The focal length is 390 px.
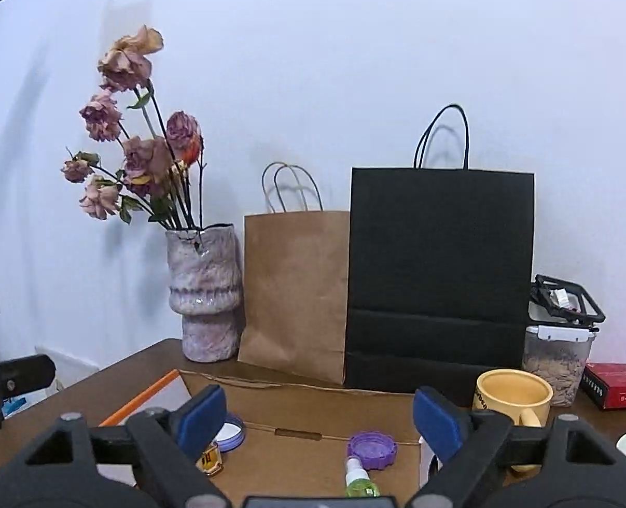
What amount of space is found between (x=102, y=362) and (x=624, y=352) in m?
1.237

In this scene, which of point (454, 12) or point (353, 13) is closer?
point (454, 12)

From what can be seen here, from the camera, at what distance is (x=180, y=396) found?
43.5cm

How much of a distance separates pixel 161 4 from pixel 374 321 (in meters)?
0.859

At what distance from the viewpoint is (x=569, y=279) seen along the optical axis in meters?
0.513

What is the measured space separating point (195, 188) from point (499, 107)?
0.574 m

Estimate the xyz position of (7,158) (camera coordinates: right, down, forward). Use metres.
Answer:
(-1.129, -0.398, 1.070)

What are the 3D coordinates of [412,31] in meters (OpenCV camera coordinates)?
(0.160, -0.379, 0.556)

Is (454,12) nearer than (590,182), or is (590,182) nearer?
(590,182)

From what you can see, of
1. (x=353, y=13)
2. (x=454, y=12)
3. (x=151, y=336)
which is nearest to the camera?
(x=454, y=12)

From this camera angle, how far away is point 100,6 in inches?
32.14

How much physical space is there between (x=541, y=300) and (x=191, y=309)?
0.541 m

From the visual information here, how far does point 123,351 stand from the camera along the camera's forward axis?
904mm

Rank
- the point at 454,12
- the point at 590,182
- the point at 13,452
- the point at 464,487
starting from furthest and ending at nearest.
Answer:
the point at 454,12 → the point at 590,182 → the point at 13,452 → the point at 464,487

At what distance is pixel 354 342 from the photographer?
0.538 metres

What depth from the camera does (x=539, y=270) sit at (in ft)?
1.744

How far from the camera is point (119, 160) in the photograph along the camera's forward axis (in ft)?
2.684

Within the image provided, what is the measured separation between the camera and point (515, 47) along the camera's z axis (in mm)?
497

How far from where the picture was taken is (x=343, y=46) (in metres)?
0.603

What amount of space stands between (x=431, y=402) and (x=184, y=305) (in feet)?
1.902

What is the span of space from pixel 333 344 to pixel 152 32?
0.518 meters

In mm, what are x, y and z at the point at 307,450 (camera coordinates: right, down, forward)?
(-7, 220, 394)

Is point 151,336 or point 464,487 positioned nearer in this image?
point 464,487
